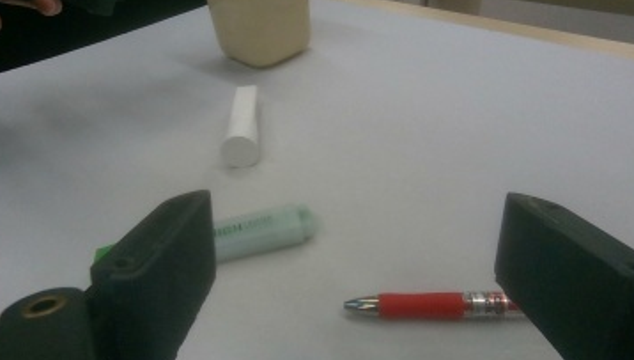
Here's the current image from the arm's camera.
### What depth does the camera see the point at column 300, row 180 at, in centimetres? Return JSON.
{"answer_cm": 26.5}

### is the point at column 112, row 50 behind the point at column 471, row 258 depth-wise
Return JSON.
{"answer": true}

### The point at column 319, row 178 and the point at column 112, row 50: distance, in centimetres? Return JSON.
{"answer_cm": 36.6}

### How far is the point at column 94, row 194 to the point at column 300, row 180, in centimetres? Return JSON.
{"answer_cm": 14.5}

### The point at column 319, row 178 is how far from the camera, in centimetres? Return JSON.
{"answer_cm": 26.4}

### How far does the point at column 252, row 45 sit from the point at column 471, row 258, in centimetres? Return JSON.
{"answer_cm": 29.4}

### At what distance from the camera does the point at column 252, row 45 appear, in centimetres? Return JSON.
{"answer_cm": 38.8}

### how far away is the point at column 94, row 194 from the camera in this shot
Use centimetres. Return JSON.
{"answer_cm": 27.0}

